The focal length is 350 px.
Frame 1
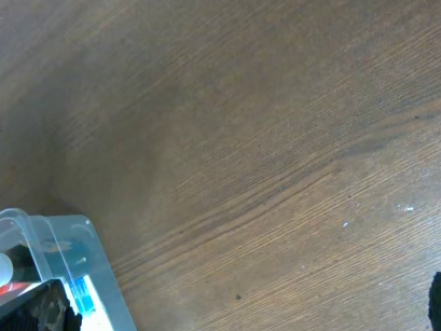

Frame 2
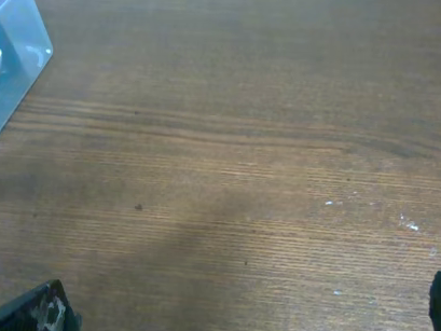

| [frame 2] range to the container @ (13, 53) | 276 mm |
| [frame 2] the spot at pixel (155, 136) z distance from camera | 271 mm |
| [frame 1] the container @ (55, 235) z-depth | 337 mm |
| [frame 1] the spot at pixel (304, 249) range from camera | 329 mm |
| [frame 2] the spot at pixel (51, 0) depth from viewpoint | 384 mm |
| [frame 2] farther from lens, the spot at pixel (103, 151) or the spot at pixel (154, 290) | the spot at pixel (103, 151) |
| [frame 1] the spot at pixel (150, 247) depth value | 380 mm |
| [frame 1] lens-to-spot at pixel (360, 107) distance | 319 mm |
